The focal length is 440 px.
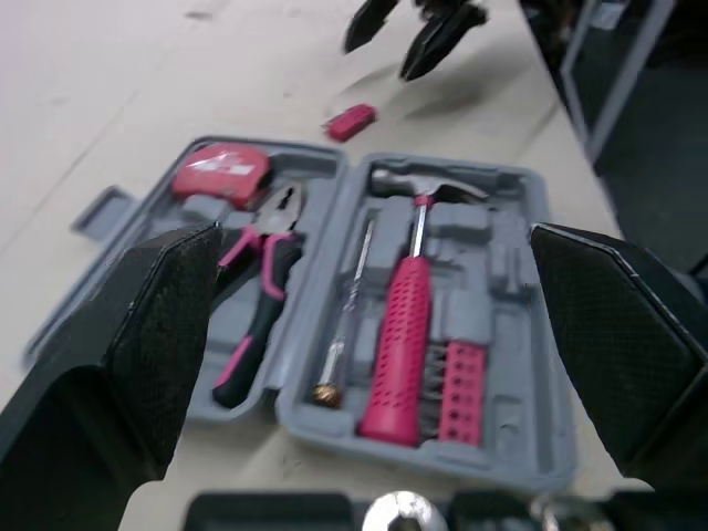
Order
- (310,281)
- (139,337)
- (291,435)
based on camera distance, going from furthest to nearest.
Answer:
(310,281) > (291,435) > (139,337)

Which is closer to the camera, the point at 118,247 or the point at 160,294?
the point at 160,294

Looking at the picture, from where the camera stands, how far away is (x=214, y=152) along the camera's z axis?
0.977ft

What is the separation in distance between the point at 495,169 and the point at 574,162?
74 millimetres

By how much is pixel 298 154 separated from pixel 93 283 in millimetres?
151

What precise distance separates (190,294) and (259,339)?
0.128 m

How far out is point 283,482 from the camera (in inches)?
6.88

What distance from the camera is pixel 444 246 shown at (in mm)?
246

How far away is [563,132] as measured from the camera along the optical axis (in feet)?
1.105

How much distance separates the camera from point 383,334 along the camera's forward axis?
20.2 centimetres

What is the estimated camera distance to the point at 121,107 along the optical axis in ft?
1.400

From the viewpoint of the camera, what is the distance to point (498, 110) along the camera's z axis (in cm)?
36.3

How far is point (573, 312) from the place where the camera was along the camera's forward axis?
81mm

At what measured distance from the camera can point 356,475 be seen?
17.5cm

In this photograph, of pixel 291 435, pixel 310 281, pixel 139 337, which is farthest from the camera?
pixel 310 281

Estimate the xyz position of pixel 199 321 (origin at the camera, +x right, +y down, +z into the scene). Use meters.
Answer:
(-0.030, 0.011, 0.084)

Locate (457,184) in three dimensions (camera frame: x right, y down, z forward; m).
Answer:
(0.066, -0.050, 0.273)

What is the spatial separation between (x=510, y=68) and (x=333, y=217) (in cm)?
27.0

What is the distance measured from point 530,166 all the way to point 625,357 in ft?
0.885

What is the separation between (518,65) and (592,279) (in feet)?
1.331

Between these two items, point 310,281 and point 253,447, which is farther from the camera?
point 310,281

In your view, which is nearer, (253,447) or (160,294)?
(160,294)

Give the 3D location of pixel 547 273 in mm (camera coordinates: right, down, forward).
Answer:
(42, 2, 92)
